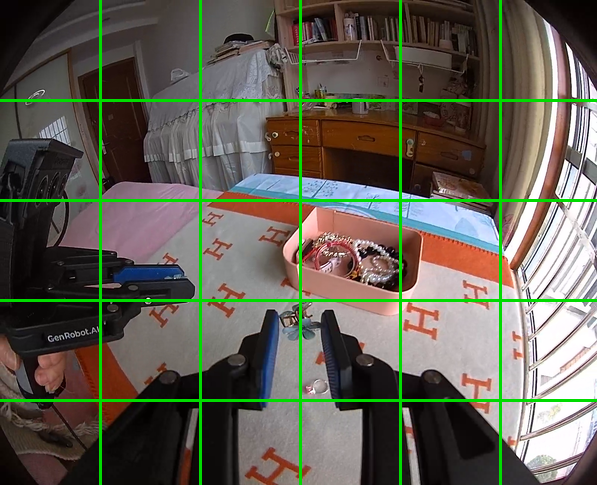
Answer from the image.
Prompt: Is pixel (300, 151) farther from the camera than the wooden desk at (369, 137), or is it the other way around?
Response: pixel (300, 151)

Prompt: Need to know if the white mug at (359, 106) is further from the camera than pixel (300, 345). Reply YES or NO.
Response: YES

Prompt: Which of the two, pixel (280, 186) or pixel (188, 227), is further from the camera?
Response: pixel (280, 186)

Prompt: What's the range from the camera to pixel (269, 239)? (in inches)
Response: 15.6

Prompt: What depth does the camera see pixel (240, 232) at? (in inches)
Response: 16.6

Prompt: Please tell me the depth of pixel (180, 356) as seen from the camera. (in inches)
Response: 9.6

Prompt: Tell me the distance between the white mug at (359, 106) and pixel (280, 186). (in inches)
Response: 32.8

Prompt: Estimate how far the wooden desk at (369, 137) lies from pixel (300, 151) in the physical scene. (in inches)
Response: 16.0

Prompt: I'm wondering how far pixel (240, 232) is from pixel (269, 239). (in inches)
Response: 2.6

